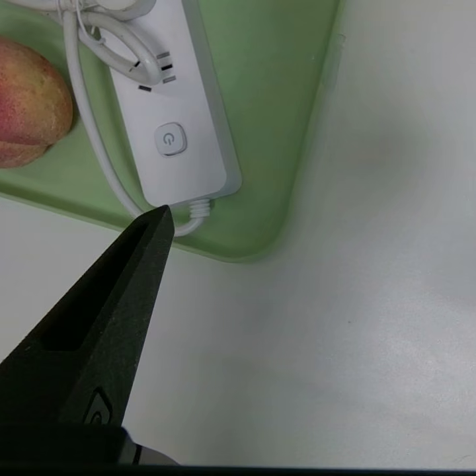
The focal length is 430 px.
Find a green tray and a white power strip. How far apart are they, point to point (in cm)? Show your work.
Green tray: pixel (269, 34), depth ~ 24.3 cm
White power strip: pixel (172, 111), depth ~ 22.5 cm
Gap across the image ~ 7.0 cm
Depth gap = 24.3 - 22.5 = 1.8 cm
Straight-line distance = sqrt(gap across the image**2 + depth gap**2) = sqrt(7.0**2 + 1.8**2) = 7.2 cm
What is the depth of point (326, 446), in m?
0.265
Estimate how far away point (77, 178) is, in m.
0.271
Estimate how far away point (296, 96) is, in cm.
24.5
